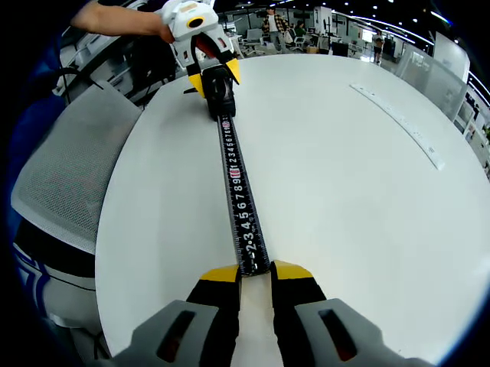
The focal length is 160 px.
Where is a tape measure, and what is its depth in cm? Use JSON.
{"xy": [254, 263], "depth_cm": 11.3}
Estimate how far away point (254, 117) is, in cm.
24.5
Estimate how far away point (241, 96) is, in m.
0.298
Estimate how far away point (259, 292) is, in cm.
11.5
